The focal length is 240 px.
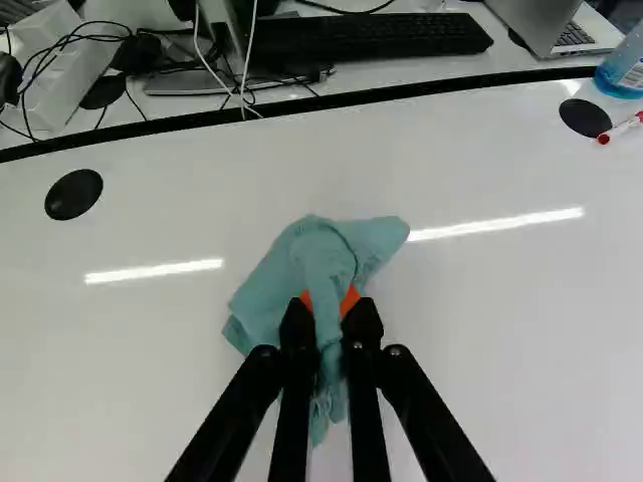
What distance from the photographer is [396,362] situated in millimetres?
118

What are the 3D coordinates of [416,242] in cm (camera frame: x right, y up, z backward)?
(11.4, 1.1, -31.3)

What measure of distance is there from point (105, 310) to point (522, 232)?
21.23 inches

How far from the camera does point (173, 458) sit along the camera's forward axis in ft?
0.773

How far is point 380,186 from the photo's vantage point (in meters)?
0.345

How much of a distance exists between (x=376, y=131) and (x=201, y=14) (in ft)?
0.953

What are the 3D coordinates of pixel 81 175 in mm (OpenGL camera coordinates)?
(-384, 118, -366)

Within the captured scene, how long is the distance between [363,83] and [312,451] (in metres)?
0.526

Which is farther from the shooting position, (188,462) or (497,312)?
(497,312)

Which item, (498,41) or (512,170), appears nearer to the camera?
(512,170)

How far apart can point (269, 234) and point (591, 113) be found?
564mm

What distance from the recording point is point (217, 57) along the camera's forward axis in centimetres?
38.3

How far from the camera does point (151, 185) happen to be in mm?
358

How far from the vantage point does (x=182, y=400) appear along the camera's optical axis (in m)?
0.255

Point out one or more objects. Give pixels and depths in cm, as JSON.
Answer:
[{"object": "keyboard", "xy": [371, 36], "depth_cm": 41.8}, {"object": "green towel", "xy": [325, 271], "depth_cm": 15.2}, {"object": "laptop", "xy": [553, 26], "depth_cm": 38.3}]

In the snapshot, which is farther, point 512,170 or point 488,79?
point 488,79

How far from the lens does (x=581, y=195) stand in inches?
13.06

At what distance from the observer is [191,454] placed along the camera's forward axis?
0.082m
